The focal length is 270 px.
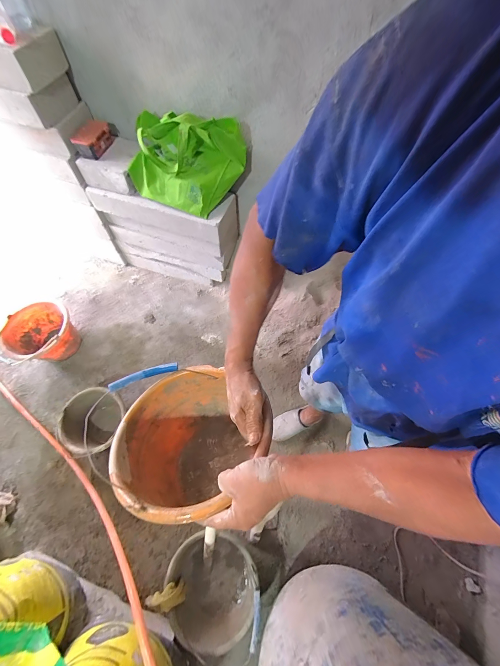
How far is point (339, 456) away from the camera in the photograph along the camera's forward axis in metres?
0.344

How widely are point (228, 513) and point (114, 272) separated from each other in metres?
1.502

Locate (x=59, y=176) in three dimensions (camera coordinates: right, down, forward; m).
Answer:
(-0.778, -0.642, 1.111)

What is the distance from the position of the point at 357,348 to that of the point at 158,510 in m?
0.349

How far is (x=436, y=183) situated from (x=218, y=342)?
4.001 feet

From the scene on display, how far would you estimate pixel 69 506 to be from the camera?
107.9 centimetres

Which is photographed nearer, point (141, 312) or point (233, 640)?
point (233, 640)

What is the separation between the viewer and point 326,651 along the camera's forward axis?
1.659ft

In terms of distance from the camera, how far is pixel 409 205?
0.637ft

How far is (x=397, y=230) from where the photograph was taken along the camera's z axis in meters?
0.212

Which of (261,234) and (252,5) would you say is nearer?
(261,234)

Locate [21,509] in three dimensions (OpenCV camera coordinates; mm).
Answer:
(-887, 683, 1053)

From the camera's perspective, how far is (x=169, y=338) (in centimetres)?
137.1

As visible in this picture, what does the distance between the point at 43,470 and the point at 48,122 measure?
4.479ft

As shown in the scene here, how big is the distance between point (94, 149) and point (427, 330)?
127.0 cm

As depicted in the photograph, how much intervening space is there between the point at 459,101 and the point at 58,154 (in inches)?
53.31

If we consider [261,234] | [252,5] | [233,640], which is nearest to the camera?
[261,234]

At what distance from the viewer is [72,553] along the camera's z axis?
39.45 inches

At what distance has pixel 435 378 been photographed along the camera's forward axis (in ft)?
0.879

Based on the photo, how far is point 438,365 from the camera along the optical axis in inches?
10.04

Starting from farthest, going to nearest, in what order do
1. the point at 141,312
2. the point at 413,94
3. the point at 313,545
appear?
the point at 141,312 > the point at 313,545 > the point at 413,94

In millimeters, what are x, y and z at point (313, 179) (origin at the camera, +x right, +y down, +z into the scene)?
(58, -141, 250)
